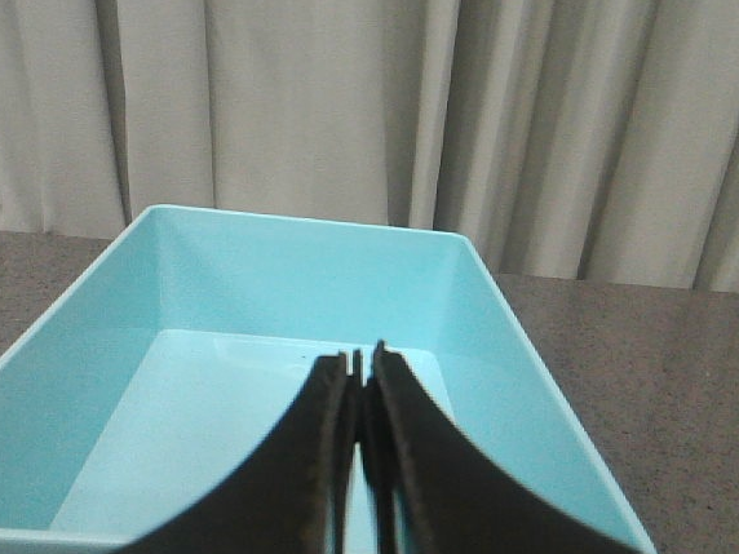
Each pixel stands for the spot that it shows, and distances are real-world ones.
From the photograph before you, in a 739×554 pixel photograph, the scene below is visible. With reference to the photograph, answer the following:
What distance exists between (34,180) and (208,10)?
0.250 metres

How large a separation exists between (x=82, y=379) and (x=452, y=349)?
0.812 feet

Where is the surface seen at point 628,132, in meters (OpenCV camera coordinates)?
(0.281, -0.157, 0.690)

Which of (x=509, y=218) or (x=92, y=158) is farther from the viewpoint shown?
(x=509, y=218)

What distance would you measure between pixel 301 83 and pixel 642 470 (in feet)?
1.472

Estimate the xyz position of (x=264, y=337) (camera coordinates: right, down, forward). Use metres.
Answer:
(-0.084, 0.048, 0.508)

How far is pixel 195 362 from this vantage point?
46.4cm

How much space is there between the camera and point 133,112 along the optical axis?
0.606m

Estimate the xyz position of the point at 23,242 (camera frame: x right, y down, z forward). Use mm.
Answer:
(-350, -35, 639)

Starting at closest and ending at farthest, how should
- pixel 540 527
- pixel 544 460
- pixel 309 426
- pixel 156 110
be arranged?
pixel 540 527
pixel 309 426
pixel 544 460
pixel 156 110

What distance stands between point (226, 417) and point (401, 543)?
0.348 meters

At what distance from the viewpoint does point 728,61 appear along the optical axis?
2.063 feet

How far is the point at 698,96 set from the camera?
0.646 meters

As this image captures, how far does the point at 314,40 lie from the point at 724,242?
1.667ft

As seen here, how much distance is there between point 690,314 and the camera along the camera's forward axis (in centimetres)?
66.6

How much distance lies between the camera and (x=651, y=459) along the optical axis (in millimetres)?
428

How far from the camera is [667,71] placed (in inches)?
25.38

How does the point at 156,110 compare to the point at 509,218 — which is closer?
the point at 156,110

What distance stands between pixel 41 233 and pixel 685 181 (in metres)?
0.685

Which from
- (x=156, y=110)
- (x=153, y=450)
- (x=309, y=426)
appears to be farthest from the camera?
(x=156, y=110)

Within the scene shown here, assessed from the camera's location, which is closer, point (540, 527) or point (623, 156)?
point (540, 527)

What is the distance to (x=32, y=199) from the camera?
652 millimetres

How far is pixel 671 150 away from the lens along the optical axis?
0.672 meters
